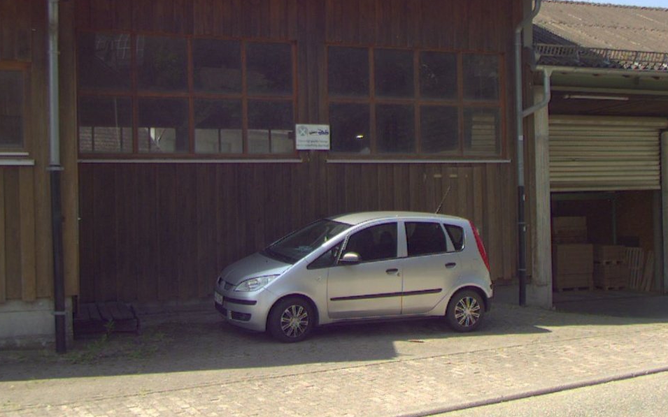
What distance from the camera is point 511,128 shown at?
1268 centimetres

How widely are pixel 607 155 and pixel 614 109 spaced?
1.35 meters

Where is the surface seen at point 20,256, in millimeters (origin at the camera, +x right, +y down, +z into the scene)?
(-3489, 516, 7373)

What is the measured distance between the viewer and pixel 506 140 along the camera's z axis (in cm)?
1266

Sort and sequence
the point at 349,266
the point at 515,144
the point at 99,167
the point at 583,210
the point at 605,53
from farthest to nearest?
the point at 583,210 > the point at 605,53 > the point at 515,144 > the point at 99,167 > the point at 349,266

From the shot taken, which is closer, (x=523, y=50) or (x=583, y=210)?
(x=523, y=50)

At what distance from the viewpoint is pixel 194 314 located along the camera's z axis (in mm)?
9742

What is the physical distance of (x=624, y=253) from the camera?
71.2 feet

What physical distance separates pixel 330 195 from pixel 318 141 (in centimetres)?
87

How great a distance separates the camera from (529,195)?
1290 centimetres

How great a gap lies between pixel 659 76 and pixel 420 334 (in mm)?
8910

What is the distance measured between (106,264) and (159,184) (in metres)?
1.39

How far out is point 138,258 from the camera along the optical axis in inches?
397

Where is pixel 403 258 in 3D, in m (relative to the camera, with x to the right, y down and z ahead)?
(0.89, 0.64, 9.16)

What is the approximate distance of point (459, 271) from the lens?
946 centimetres

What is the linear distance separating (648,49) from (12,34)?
40.0ft

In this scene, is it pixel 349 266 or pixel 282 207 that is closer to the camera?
pixel 349 266

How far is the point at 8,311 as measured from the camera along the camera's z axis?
24.3 ft

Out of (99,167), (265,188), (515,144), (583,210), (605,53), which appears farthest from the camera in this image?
(583,210)

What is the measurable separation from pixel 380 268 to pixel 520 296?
16.2 ft

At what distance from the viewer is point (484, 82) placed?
13.4 meters

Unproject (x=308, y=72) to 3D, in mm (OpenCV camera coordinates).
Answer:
(-440, -2123, 11150)

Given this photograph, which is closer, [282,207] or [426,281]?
[426,281]
